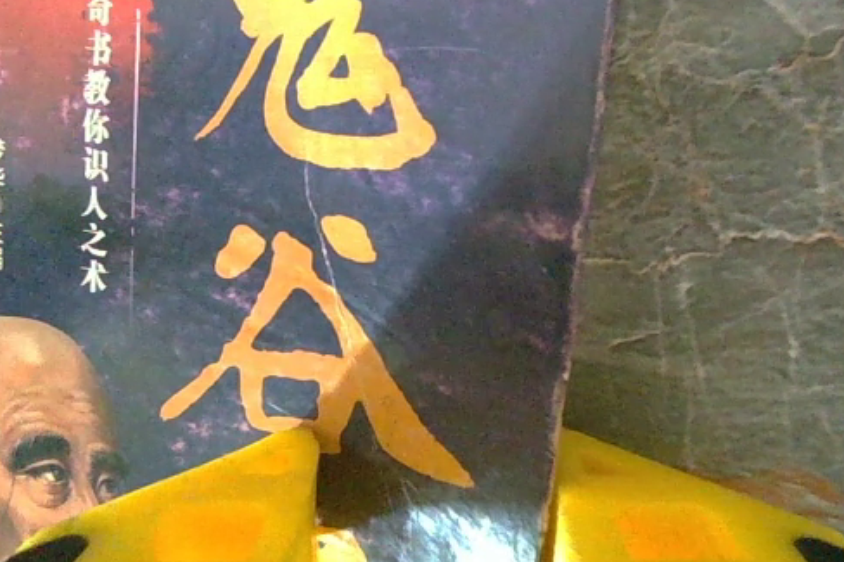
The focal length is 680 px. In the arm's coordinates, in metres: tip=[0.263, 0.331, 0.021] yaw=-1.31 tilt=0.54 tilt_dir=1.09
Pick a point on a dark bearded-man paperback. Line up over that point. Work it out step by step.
Dark bearded-man paperback: at (241, 82)
Where the gripper would land: (440, 464)
Offset right in the picture ≈ -0.022 m
Offset up in the picture ≈ 0.052 m
Picture right, in the arm's axes = (cos(yaw), sin(yaw)) = (cos(-1.31), sin(-1.31)) = (0.258, -0.966)
Picture up, in the arm's axes = (-sin(yaw), cos(yaw)) = (0.966, 0.258)
Move = offset right * picture right + offset up * picture up = -0.022 * (0.258, -0.966) + 0.052 * (0.966, 0.258) = (0.045, 0.035) m
Goal = tip + move = (0.263, 0.331) + (0.045, 0.035) = (0.308, 0.366) m
Distance to move = sqrt(0.045^2 + 0.035^2) = 0.057 m
Lined up before moving (within 0.02 m)? 0.057 >= 0.02, so no
